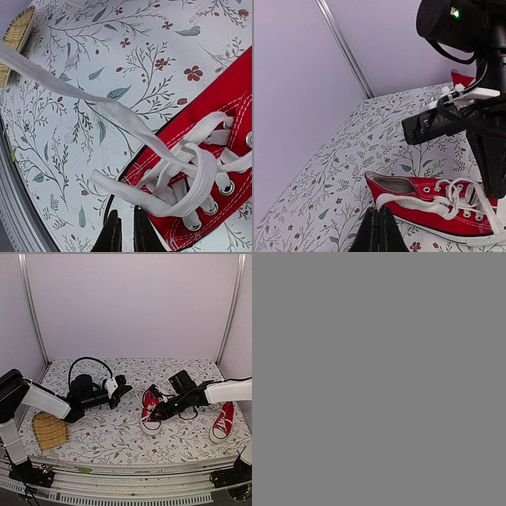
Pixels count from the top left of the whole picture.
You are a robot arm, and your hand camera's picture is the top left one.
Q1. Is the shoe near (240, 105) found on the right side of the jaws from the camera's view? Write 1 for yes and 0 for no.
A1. 1

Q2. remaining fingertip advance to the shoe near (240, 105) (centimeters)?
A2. About 1.9 cm, forward only.

